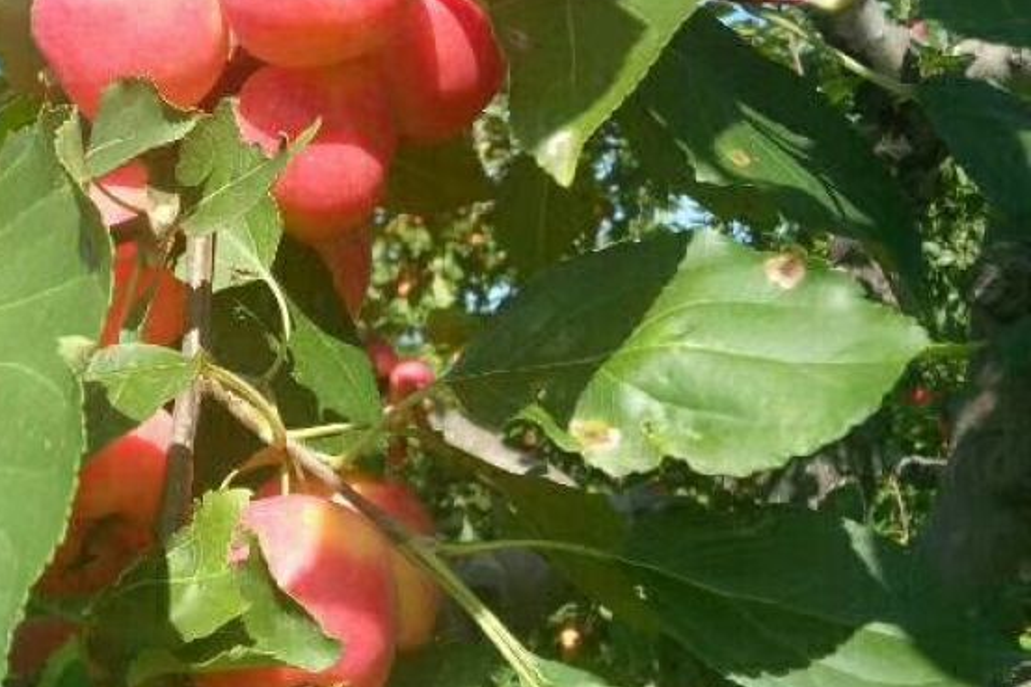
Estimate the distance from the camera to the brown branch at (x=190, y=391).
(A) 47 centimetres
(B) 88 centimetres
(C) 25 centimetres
A

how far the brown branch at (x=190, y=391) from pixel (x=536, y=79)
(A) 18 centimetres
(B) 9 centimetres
B

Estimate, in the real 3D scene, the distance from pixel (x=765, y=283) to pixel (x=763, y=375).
2 centimetres.

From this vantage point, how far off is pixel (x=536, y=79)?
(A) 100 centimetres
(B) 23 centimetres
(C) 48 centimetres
C

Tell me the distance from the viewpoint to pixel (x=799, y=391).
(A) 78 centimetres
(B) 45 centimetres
B

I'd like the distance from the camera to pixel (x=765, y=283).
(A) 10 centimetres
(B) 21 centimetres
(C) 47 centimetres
C

